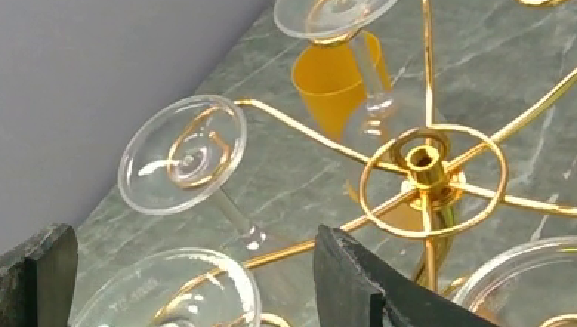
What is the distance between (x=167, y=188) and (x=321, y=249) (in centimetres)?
16.9

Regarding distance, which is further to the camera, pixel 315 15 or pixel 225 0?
pixel 225 0

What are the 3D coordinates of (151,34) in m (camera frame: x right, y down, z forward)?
(-0.188, -0.176, 0.861)

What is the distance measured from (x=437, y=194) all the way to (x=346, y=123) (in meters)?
0.319

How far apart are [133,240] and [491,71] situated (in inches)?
17.79

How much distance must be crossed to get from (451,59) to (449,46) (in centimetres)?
2.5

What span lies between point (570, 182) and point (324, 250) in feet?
1.752

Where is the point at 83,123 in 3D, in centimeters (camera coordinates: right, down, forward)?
(-26.5, -5.2, 80.6)

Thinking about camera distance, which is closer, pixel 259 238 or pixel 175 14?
pixel 259 238

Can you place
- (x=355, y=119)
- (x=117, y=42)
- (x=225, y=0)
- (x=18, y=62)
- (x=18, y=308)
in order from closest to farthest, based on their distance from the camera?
(x=18, y=308)
(x=355, y=119)
(x=18, y=62)
(x=117, y=42)
(x=225, y=0)

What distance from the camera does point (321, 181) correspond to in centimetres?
71.6

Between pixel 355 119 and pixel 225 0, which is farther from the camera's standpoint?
pixel 225 0

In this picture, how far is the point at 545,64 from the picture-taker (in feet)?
2.354

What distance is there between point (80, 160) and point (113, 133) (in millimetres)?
59

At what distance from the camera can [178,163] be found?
304 millimetres

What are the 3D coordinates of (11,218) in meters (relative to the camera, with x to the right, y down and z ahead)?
(-0.339, 0.067, 0.752)

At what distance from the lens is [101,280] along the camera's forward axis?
729mm

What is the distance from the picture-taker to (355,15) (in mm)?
308

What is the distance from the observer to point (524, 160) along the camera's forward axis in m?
0.644

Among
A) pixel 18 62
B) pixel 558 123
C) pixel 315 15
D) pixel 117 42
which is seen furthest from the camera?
pixel 117 42

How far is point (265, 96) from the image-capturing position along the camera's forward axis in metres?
0.848

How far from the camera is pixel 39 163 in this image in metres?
0.768

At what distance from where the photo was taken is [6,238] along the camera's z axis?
0.758 metres
